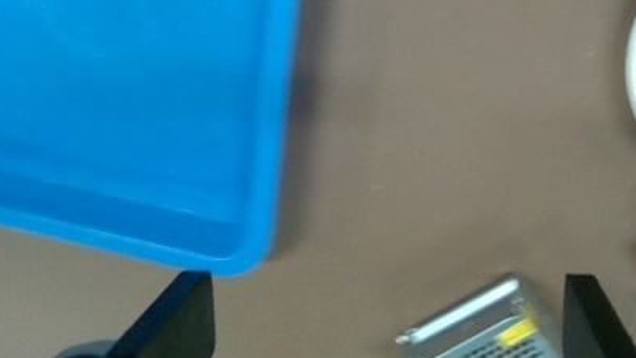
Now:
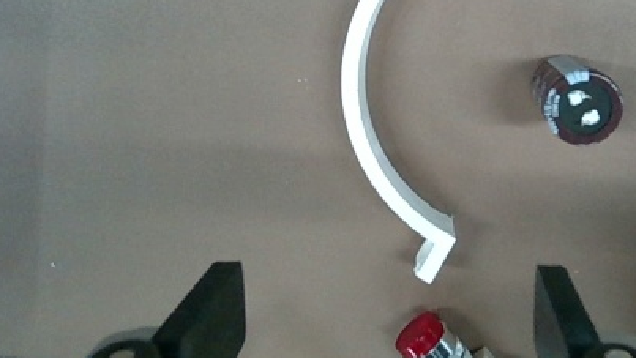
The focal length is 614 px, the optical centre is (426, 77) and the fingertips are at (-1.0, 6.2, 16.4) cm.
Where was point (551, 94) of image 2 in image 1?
out of view
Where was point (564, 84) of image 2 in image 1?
out of view
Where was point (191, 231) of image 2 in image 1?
[489, 168]
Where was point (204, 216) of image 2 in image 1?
[498, 157]
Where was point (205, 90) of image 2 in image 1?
[510, 61]
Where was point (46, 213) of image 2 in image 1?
[376, 150]
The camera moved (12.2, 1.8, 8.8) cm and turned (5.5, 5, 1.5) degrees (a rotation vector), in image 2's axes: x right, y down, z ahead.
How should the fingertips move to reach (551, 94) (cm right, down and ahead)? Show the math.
Same point in image 1: out of view, so can't triangulate
Depth by eye ≈ 23.5 cm
Right of the camera = (x - centre x) · depth / focal length = (551 - 426) · 23.5 / 614 = 4.8 cm
Down from the camera = (y - centre y) · depth / focal length = (94 - 77) · 23.5 / 614 = 0.7 cm
From the fingertips = (right, down, depth) - fingertips = (4.8, 0.7, 23.5) - (-1.0, 6.2, 16.4) = (5.8, -5.5, 7.1) cm
Between the fingers? no
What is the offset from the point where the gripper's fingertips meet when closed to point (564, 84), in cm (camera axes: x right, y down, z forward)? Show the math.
Same point in image 1: out of view, so can't triangulate
Depth by eye ≈ 23.3 cm
Right of the camera = (x - centre x) · depth / focal length = (564 - 426) · 23.3 / 614 = 5.2 cm
Down from the camera = (y - centre y) · depth / focal length = (84 - 77) · 23.3 / 614 = 0.3 cm
From the fingertips = (right, down, depth) - fingertips = (5.2, 0.3, 23.3) - (-1.0, 6.2, 16.4) = (6.2, -5.9, 6.9) cm
Between the fingers? no
